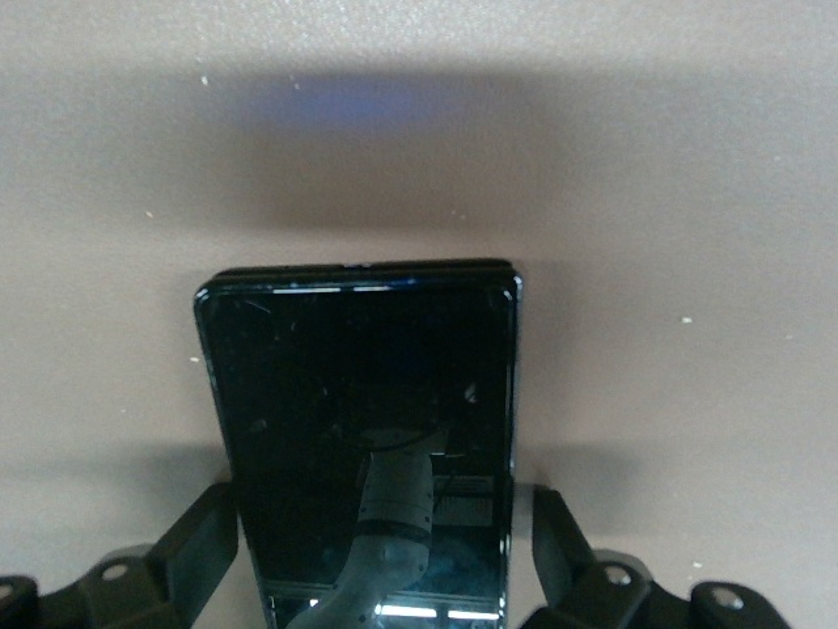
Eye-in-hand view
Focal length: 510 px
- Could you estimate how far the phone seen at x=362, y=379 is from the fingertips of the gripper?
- 6.5cm
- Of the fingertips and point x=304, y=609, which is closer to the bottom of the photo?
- point x=304, y=609
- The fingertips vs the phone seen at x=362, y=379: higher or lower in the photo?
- lower
